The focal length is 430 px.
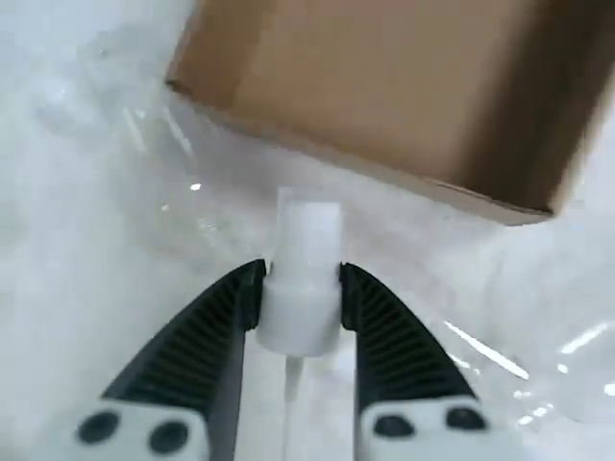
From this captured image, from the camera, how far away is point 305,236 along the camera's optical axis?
13.2cm

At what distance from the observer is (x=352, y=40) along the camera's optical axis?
0.738 feet

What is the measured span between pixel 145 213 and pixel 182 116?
0.056m

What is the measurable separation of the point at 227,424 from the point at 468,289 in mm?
142

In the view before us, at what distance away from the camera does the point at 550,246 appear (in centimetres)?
19.8

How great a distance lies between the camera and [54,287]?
0.791 feet

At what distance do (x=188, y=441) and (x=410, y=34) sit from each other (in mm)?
211

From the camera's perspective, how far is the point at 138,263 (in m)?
0.232

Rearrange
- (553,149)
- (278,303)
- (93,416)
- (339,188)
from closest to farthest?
(93,416), (278,303), (553,149), (339,188)

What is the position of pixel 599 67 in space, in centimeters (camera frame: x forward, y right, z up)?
(16.6, 10.8, 6.3)

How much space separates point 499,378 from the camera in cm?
19.3

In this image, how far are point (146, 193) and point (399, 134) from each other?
0.137 m

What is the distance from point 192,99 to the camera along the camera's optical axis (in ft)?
0.624

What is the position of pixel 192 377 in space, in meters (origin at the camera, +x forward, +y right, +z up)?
(0.091, -0.026, -0.031)

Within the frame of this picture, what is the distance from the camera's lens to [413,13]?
22.0cm

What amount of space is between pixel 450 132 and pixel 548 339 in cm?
10.5

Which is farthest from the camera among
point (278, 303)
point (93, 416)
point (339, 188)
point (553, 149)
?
point (339, 188)

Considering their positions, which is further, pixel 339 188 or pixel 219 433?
pixel 339 188

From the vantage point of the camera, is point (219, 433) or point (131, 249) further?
point (131, 249)

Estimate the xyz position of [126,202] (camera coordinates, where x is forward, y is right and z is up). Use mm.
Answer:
(237, -104, 16)

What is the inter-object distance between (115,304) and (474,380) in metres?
0.184

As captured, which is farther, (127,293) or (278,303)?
(127,293)

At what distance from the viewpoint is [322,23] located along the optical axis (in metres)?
0.228
